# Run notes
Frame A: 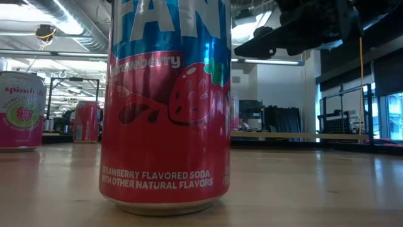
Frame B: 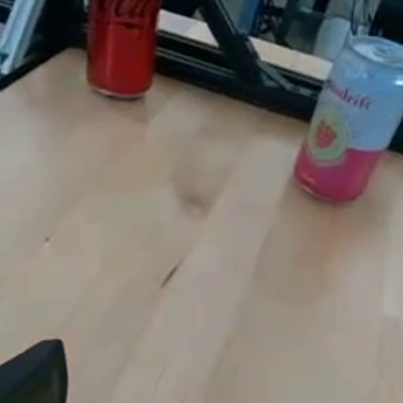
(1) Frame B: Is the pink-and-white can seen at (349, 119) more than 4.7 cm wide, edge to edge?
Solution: yes
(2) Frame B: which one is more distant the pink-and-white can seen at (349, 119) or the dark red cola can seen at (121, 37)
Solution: the dark red cola can
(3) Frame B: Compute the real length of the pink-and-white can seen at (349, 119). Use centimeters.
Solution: 12.7 cm
